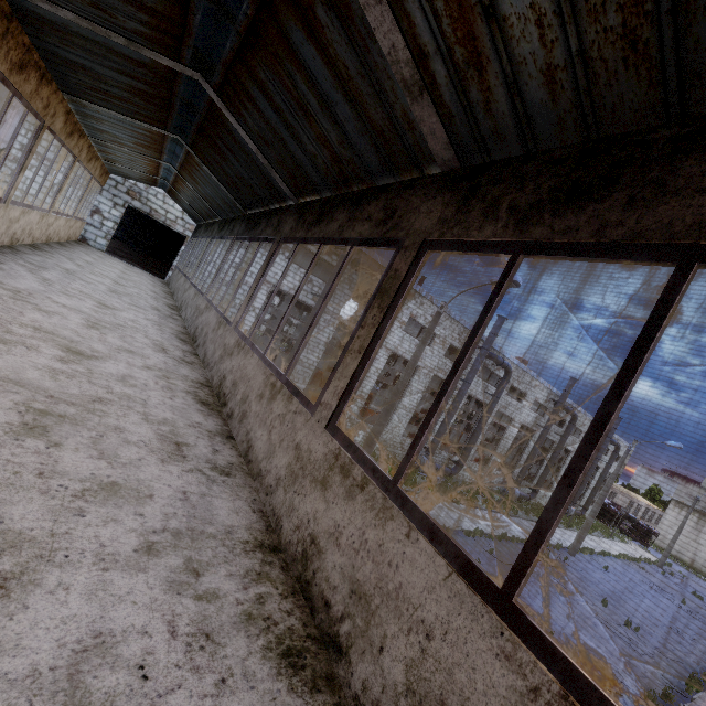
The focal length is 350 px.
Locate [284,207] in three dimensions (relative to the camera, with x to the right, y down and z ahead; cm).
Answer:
(-111, -233, 566)

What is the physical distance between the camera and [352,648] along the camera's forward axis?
1.69 meters

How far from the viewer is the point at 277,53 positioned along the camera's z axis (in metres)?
2.96

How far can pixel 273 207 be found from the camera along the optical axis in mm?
6258

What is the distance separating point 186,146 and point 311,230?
4652 mm

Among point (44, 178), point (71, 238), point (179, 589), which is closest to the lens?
point (179, 589)

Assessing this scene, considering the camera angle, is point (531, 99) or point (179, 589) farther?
point (531, 99)

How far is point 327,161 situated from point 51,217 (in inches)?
361

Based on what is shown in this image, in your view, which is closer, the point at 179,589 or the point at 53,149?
the point at 179,589

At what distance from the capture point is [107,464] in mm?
2301

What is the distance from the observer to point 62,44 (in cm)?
430

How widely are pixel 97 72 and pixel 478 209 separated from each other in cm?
585

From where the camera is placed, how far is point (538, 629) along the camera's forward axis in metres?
1.20

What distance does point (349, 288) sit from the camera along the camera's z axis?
20375mm

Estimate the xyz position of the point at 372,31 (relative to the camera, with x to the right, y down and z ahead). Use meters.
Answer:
(0.12, -1.98, 2.18)

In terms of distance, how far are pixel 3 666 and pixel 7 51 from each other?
6.01 meters

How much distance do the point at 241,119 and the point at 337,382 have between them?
383 cm

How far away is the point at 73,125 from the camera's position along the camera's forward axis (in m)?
7.25

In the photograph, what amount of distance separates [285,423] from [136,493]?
1149 millimetres

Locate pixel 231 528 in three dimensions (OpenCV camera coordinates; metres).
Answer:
(-0.80, 1.15, 2.31)

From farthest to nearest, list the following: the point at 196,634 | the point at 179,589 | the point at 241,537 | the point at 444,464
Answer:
the point at 444,464, the point at 241,537, the point at 179,589, the point at 196,634

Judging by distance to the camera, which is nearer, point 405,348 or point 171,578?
point 171,578

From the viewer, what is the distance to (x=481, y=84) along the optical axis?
6.42ft
